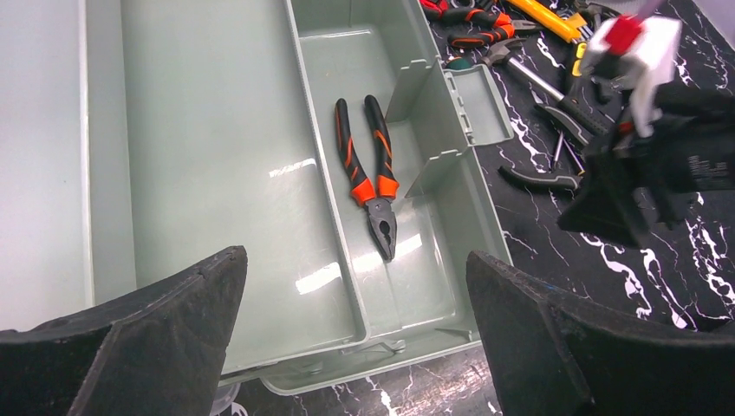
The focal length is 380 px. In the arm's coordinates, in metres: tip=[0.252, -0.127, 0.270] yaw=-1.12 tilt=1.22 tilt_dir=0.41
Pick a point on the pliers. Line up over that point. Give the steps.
Pliers: at (374, 201)
Going straight down, the gripper lands at: (339, 294)
Gap right in the picture ≈ 0.040 m
Gap up in the picture ≈ 0.115 m
Picture right, in the arm's axes = (cos(yaw), sin(yaw)) = (cos(-1.12), sin(-1.12)) = (0.436, -0.900)
Picture up, in the arm's axes = (-sin(yaw), cos(yaw)) = (0.900, 0.436)
Move = gap right × picture right + gap up × picture up = 0.040 × (0.436, -0.900) + 0.115 × (0.900, 0.436) = (0.121, 0.014) m
Target = tip + move = (0.252, -0.127) + (0.121, 0.014) = (0.373, -0.113) m
Length of the move = √(0.121² + 0.014²) = 0.122 m
Lined up before the move (within 0.02 m)? 0.122 ≥ 0.02, so no
